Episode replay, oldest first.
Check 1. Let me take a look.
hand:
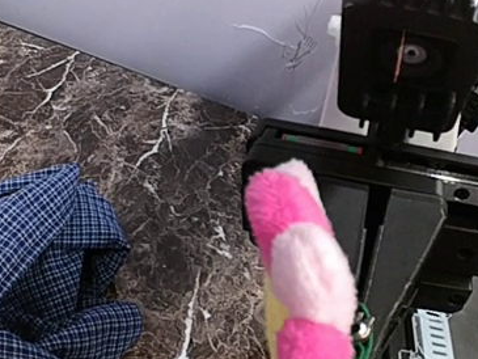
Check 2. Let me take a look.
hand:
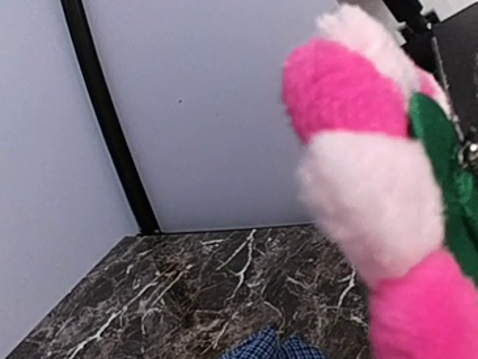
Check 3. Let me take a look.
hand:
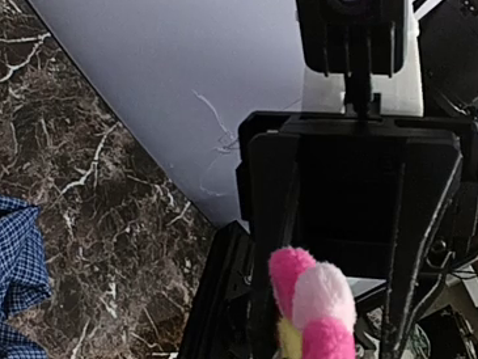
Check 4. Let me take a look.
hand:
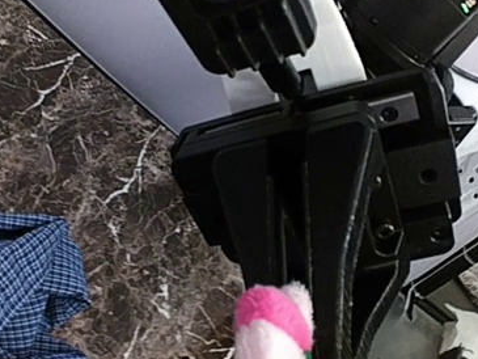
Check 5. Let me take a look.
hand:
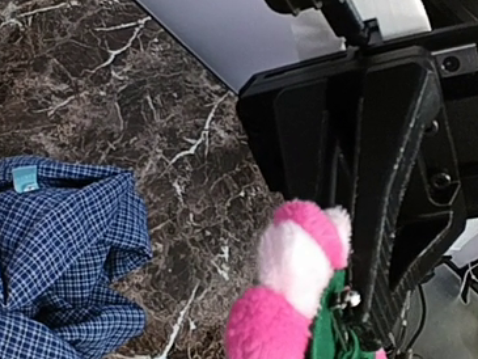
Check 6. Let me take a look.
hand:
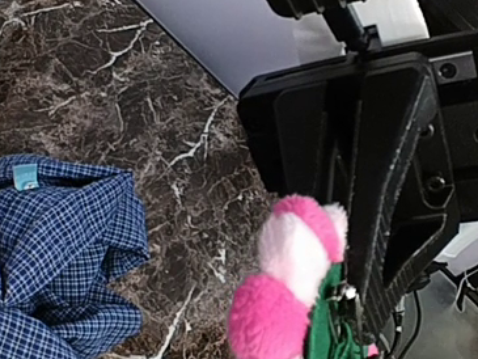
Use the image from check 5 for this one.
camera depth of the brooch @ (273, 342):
68 millimeters
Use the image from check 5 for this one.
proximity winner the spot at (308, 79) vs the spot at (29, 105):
the spot at (308, 79)
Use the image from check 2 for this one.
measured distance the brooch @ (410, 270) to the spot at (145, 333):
595 millimeters
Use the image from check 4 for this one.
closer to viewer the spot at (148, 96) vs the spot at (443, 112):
the spot at (443, 112)
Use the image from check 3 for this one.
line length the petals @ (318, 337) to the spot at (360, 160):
97 millimeters
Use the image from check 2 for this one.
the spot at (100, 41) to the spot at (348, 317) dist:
662 millimeters
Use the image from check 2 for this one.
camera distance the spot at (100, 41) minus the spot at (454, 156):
754 millimeters
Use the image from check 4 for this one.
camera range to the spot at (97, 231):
499 millimeters
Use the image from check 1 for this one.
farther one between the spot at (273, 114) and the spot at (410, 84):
the spot at (273, 114)
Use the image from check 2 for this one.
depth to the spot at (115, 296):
688 millimeters
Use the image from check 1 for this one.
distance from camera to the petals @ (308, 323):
68 millimeters
